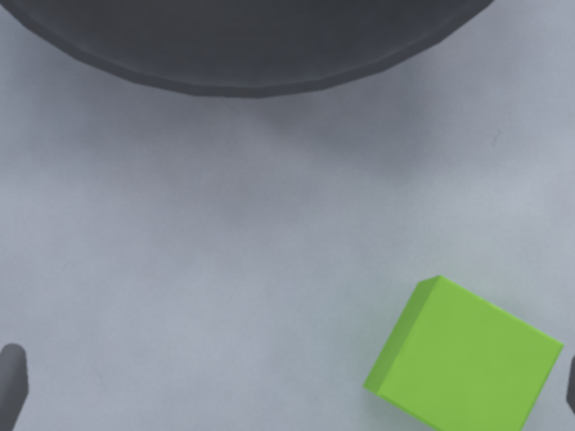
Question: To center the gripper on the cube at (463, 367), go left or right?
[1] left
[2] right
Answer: 2

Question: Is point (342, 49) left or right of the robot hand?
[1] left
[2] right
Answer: 2

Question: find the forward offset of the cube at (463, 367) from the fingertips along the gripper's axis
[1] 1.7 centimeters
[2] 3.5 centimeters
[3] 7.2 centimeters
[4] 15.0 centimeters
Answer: 3

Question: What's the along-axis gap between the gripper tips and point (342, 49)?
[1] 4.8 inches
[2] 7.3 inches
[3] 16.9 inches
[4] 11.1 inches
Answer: 1

